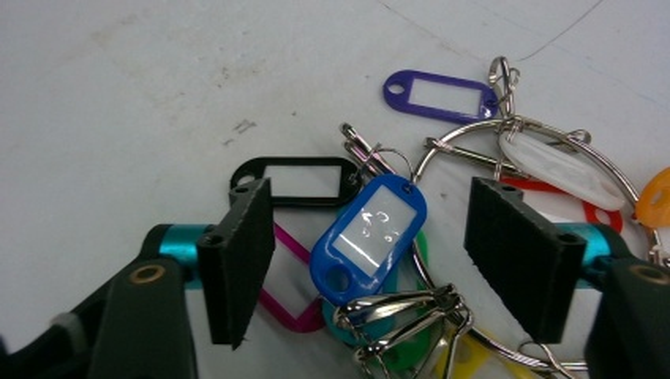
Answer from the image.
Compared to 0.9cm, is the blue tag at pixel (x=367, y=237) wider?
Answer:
yes
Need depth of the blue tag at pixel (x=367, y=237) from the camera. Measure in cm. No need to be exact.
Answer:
10cm
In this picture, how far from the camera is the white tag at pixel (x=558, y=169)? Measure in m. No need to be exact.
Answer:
0.12m
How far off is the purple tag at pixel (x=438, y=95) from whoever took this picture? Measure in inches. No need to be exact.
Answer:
6in
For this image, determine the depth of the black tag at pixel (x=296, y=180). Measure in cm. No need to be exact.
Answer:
12cm
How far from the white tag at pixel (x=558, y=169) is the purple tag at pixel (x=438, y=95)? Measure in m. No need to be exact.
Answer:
0.05m
